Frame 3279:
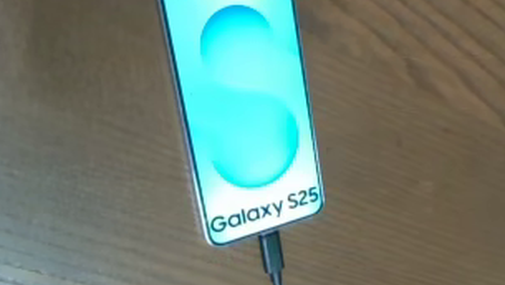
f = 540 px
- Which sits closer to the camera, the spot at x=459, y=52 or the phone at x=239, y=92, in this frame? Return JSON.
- {"answer": "phone at x=239, y=92"}
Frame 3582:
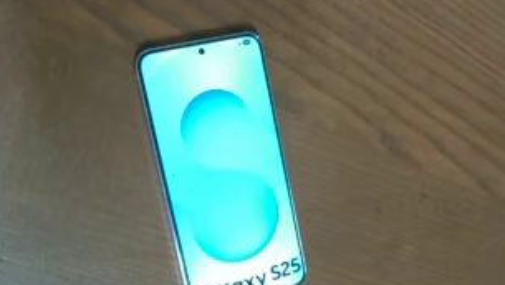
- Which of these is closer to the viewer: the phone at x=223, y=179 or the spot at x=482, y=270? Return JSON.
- {"answer": "phone at x=223, y=179"}
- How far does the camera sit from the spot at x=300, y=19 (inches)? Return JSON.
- {"answer_in": 12.3}
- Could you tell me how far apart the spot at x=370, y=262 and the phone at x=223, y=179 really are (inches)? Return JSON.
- {"answer_in": 4.7}
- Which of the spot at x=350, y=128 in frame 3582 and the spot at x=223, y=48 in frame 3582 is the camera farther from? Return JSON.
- {"answer": "spot at x=350, y=128 in frame 3582"}
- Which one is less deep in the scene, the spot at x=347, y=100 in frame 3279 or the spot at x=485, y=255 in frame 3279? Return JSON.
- {"answer": "spot at x=347, y=100 in frame 3279"}
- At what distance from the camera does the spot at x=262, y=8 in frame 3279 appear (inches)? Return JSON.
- {"answer_in": 10.7}
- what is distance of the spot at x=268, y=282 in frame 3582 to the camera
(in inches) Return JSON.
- {"answer_in": 11.8}
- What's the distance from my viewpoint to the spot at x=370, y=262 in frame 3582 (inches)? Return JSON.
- {"answer_in": 13.4}
